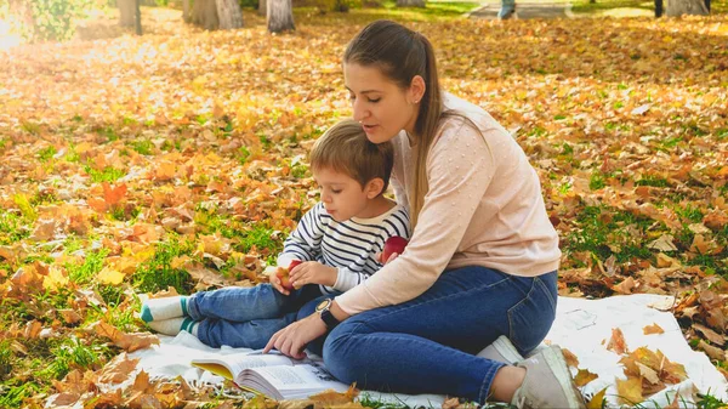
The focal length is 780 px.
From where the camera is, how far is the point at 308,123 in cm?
796

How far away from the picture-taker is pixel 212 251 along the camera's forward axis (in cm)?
430

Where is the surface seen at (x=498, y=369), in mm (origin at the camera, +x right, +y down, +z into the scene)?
(445, 548, 2596)

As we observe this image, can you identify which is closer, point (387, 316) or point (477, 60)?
point (387, 316)

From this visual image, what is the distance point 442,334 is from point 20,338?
1805 millimetres

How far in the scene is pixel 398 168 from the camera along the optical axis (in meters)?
3.27

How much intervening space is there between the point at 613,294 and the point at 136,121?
222 inches

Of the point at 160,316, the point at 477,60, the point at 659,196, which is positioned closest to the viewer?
the point at 160,316

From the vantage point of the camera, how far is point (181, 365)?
2982 millimetres

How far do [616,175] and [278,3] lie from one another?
11.3 metres

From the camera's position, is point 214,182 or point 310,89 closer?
point 214,182

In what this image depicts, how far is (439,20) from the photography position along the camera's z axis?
2059cm

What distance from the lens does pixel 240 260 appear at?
4.20 meters

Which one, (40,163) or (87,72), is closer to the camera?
(40,163)

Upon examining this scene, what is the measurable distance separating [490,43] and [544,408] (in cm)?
1219

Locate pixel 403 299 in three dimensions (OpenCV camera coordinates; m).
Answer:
(0.14, 0.35, 2.85)

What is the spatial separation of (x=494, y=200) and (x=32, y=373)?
1890mm

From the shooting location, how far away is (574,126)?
7.32 meters

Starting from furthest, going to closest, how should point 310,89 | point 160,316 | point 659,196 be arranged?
point 310,89
point 659,196
point 160,316

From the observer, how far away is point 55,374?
3.02m

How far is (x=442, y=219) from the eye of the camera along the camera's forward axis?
2.75m

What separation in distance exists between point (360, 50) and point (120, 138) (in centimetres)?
516

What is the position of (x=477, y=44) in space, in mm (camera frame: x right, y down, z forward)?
(2026, -2860, 13953)
